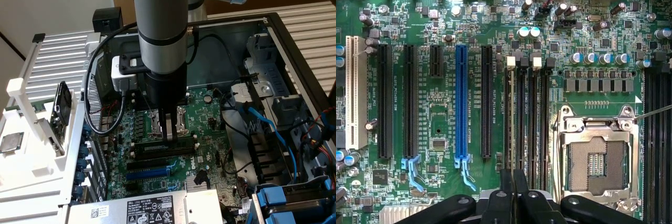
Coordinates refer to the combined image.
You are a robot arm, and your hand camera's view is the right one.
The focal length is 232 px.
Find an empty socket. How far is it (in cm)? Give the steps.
Position in the image: (595, 162)
Endpoints: (561, 155), (639, 155)
Apparent size = 639 − 561 = 78 px
Real size ≈ 7.1 cm
Distance from the camera = focal length × real size ÷ apparent size = 232 × 7.1 ÷ 78 = 21.1 cm
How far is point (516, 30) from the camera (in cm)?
19.8
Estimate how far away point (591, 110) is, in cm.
20.2
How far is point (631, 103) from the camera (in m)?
0.205
